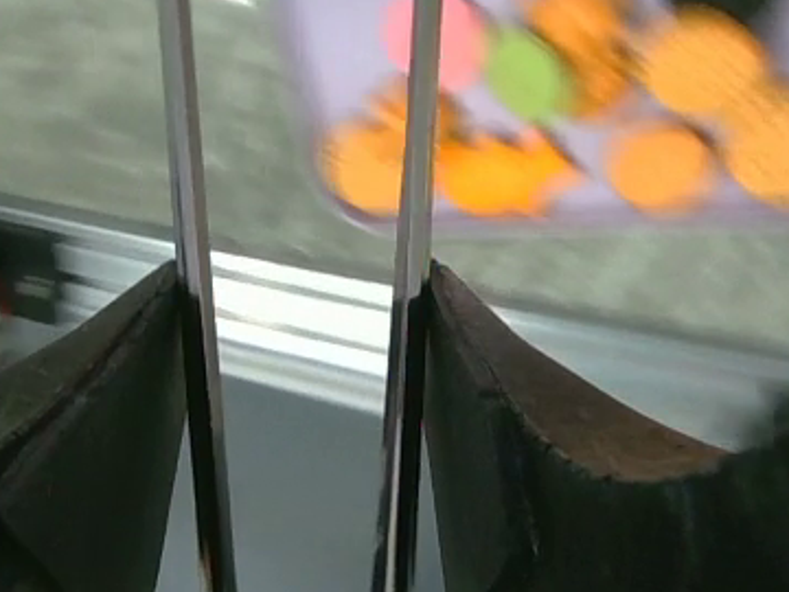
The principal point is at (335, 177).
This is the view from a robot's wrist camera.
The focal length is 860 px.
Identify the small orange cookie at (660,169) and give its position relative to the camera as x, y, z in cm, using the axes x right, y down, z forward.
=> (13.9, -0.4, 36.6)
